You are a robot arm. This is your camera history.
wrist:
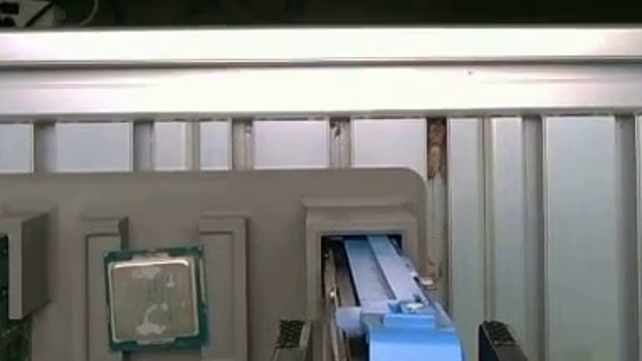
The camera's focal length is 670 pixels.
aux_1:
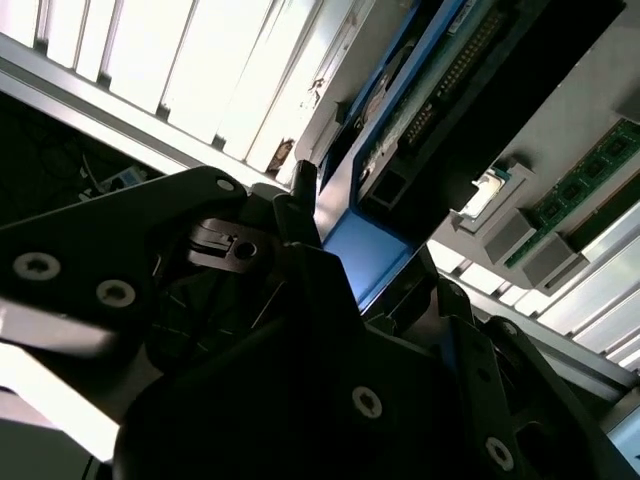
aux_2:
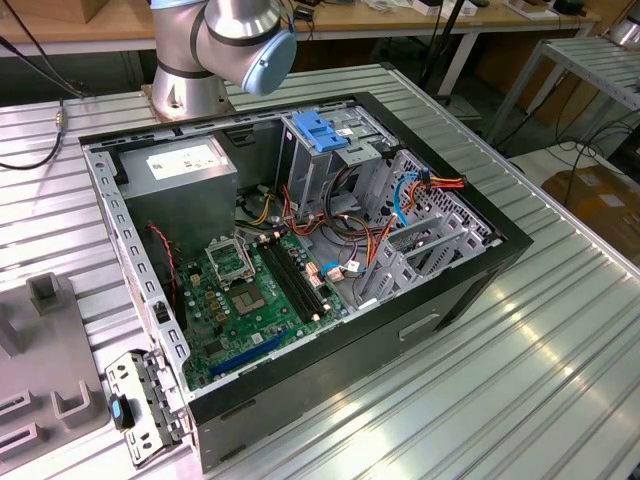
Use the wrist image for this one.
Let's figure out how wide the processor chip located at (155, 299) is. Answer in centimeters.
4 centimeters
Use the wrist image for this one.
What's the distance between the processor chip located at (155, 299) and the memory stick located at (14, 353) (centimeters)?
5 centimeters
